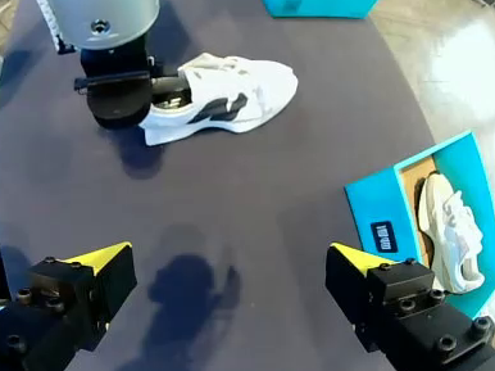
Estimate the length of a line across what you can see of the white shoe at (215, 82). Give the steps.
True span ≈ 12.7 cm
Endpoints: (211, 54), (222, 130)
Span in the image = √((222 − 211)² + (130 − 54)²) = 77 px
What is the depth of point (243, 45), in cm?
53.0
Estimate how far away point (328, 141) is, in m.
0.494
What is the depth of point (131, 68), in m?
0.255
